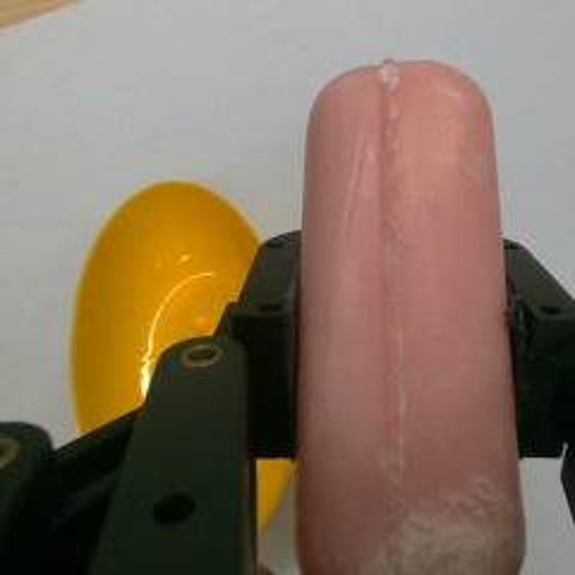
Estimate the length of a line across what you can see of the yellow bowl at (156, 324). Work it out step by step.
Actual size: about 7.5 cm
Edge pixels: (73, 362), (228, 207)
Apparent size = sqrt((228 - 73)^2 + (362 - 207)^2) = 219 px
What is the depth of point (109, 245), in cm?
18.7
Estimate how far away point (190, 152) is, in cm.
26.5
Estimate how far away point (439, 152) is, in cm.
8.9
